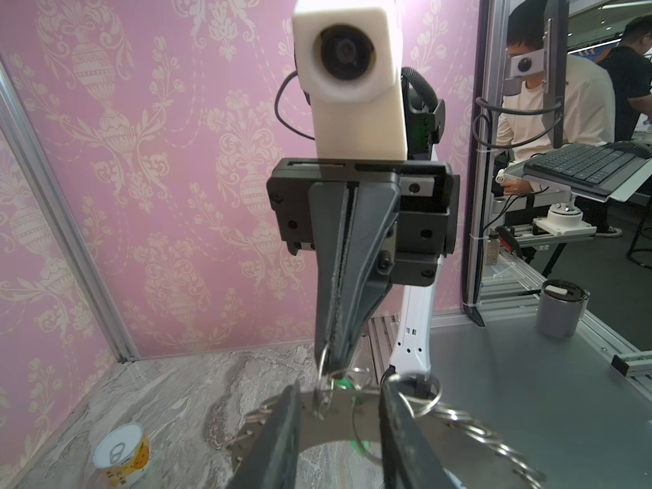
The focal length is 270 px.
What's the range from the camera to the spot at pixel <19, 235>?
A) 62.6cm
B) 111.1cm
A
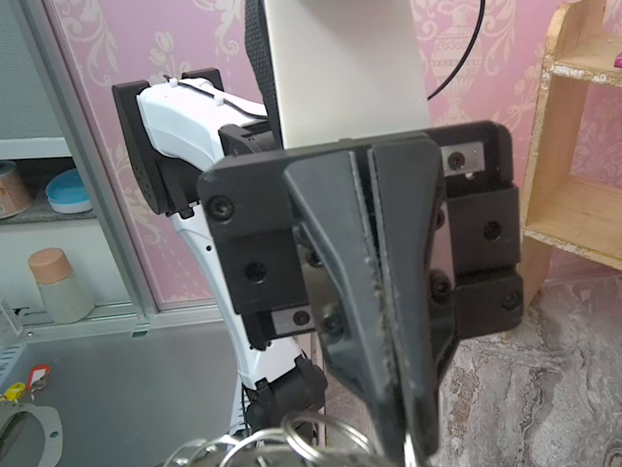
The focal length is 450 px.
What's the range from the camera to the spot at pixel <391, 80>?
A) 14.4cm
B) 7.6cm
A
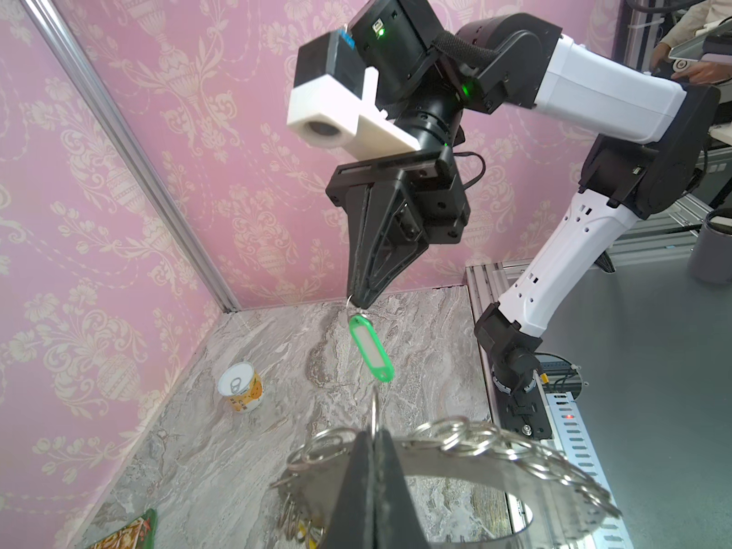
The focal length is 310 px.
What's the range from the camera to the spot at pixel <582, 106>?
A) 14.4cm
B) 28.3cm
B
